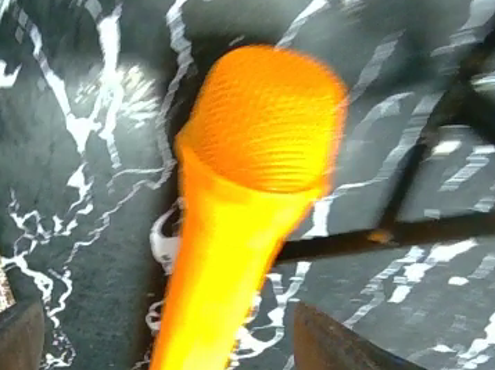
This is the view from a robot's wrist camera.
1. The orange microphone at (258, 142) closer than 100 mm to the fingertips?
Yes
